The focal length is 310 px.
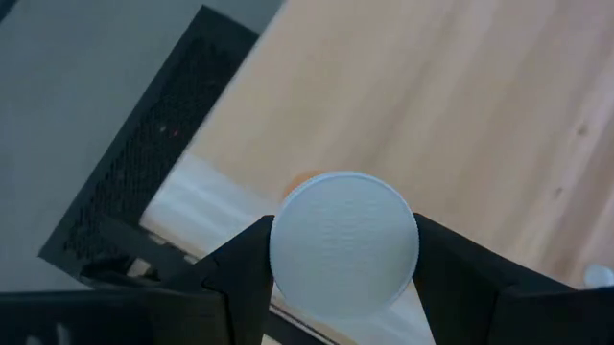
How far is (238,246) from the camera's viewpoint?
0.260 ft

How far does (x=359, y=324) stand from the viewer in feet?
0.57

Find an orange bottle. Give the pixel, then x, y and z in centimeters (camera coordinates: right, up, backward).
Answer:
(342, 243), at (0.9, -1.9, -8.5)

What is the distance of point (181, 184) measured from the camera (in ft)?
0.60

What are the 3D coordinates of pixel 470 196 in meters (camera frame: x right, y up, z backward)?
(0.095, -0.013, -0.184)

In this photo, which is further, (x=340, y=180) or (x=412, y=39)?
(x=412, y=39)

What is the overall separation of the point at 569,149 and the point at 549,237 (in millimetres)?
100

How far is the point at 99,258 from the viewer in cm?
58.7

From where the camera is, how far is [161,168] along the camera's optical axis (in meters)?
0.61

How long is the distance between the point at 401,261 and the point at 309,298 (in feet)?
0.09

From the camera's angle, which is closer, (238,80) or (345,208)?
(345,208)

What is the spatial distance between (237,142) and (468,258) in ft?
0.47

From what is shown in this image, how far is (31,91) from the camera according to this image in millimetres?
1140

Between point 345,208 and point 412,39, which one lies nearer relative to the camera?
point 345,208

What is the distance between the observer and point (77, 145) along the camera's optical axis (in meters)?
1.12

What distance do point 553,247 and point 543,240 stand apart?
1.2 cm

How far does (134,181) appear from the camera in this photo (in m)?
0.60

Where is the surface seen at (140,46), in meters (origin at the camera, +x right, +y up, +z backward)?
(-0.642, 0.489, -1.165)
